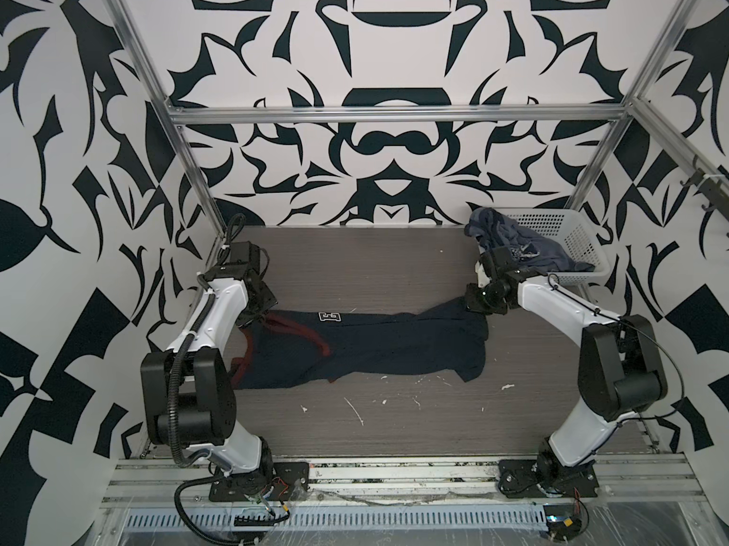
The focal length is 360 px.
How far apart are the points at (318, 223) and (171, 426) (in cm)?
94.0
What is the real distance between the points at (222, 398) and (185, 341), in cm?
8.9
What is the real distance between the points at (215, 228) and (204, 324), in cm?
81.8
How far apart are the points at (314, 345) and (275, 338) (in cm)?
12.3
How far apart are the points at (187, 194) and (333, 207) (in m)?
0.448
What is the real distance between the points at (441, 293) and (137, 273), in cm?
78.6
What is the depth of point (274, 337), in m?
0.973
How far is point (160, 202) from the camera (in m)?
0.955
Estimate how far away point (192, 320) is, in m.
0.522
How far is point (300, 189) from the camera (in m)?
1.160
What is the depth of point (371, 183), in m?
1.151
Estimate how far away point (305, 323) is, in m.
0.995
